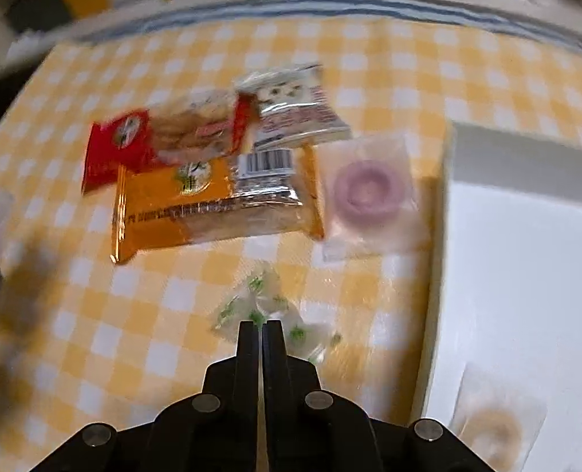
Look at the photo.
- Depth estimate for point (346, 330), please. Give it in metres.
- 0.172 metres
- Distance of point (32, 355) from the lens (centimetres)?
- 18.2 centimetres
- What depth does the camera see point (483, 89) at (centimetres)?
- 21.6 centimetres
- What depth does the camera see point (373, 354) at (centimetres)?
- 16.5 centimetres
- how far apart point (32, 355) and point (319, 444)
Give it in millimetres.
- 216 millimetres
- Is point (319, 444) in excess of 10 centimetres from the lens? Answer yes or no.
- no
